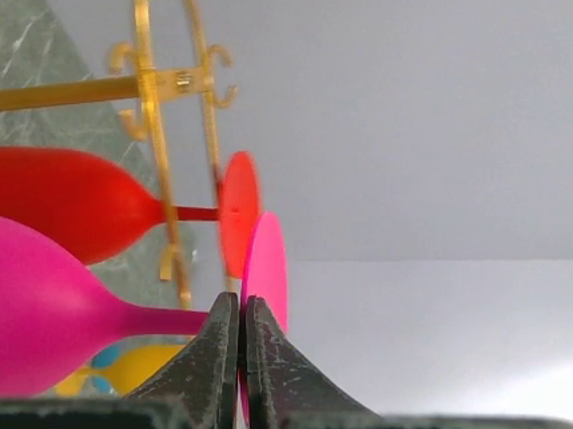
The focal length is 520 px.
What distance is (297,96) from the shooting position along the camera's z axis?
74.7cm

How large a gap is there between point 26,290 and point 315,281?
930 millimetres

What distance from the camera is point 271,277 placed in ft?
0.608

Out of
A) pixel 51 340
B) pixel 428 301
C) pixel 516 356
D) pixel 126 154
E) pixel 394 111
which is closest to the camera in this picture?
pixel 51 340

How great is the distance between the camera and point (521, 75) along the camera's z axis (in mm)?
668

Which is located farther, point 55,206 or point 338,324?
point 338,324

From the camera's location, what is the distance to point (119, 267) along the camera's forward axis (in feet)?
2.642

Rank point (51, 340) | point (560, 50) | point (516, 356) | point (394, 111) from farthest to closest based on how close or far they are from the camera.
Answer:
point (516, 356) > point (394, 111) > point (560, 50) > point (51, 340)

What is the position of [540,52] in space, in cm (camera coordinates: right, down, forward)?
(29.6, -18.8, 63.9)

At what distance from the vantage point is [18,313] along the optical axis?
0.165m

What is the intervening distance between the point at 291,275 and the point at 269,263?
0.923 metres

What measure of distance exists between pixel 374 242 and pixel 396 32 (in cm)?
47.2

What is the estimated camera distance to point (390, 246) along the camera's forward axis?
1.035m

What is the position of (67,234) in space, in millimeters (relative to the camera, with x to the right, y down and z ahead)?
(-135, 12, 312)

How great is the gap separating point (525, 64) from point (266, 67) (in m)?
0.319

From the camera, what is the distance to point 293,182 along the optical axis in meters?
0.910

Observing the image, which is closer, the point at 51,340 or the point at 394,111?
the point at 51,340

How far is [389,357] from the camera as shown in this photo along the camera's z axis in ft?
3.158

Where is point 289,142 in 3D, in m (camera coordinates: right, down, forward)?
(0.003, -0.112, 0.828)

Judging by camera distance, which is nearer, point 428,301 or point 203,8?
point 203,8

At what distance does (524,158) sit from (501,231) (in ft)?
0.644

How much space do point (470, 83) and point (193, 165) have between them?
1.515 feet

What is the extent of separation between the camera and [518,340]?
3.083ft
